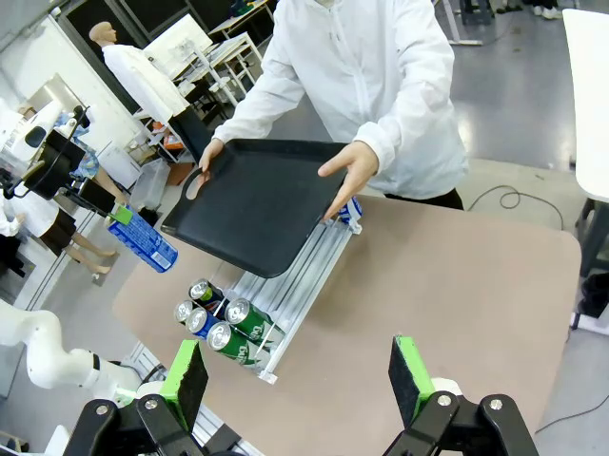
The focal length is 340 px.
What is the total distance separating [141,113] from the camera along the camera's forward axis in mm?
2918

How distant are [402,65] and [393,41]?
0.054 m

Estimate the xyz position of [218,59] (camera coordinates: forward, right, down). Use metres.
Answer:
(2.715, -0.765, -1.550)

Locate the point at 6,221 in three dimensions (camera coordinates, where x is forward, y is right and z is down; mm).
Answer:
(1927, -2285, -99)

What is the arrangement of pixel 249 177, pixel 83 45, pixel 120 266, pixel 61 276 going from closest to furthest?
pixel 249 177
pixel 120 266
pixel 83 45
pixel 61 276

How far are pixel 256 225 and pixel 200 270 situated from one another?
378 millimetres

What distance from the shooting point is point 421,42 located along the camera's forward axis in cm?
53.4

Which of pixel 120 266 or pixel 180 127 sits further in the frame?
pixel 120 266

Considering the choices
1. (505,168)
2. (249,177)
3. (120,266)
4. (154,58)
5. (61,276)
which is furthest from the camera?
(61,276)

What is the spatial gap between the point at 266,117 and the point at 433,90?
40.4cm

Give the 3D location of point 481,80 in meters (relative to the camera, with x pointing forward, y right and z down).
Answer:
(2.267, 1.372, -1.207)

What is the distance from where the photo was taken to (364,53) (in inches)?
23.94

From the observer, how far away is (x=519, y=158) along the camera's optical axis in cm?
171.8

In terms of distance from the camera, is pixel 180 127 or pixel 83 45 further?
pixel 83 45

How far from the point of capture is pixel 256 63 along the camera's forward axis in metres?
3.851

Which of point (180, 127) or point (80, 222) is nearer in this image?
point (180, 127)

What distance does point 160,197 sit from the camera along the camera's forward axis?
10.200ft

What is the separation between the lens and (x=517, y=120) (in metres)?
1.879

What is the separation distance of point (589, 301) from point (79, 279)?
14.120ft

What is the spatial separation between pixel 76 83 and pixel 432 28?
14.096 ft

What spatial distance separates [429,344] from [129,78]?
2339 mm

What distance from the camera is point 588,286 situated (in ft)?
3.558

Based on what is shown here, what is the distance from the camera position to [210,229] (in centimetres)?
67.3
